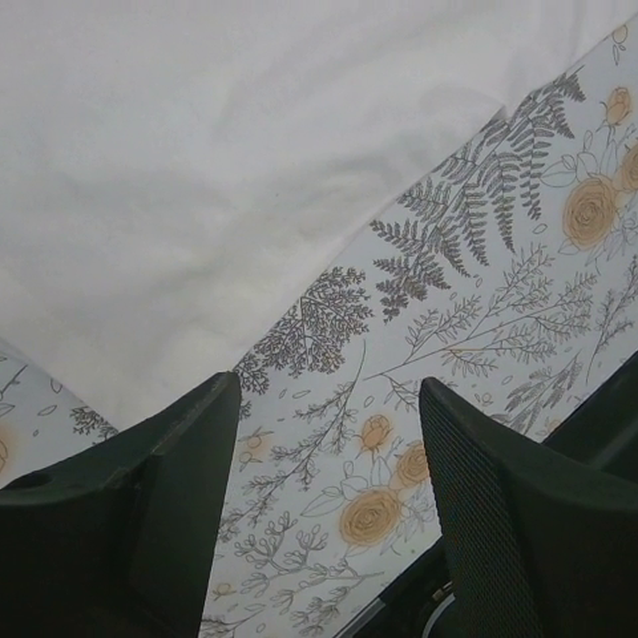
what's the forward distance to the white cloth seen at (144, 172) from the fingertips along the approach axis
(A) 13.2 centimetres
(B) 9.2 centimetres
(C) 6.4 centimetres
(B)
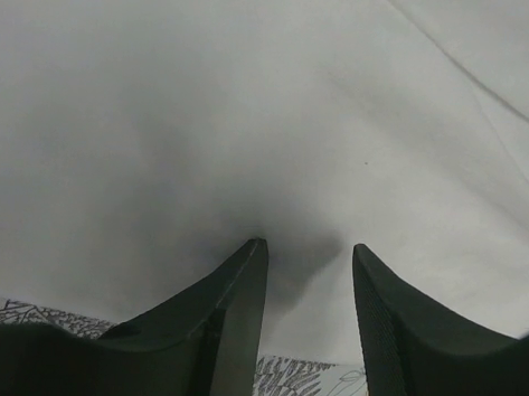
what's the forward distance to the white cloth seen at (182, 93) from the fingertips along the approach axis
1.6 centimetres
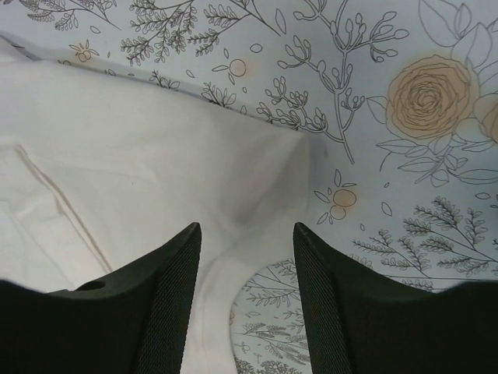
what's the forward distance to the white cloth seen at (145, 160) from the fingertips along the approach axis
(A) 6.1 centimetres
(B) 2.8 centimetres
(A)
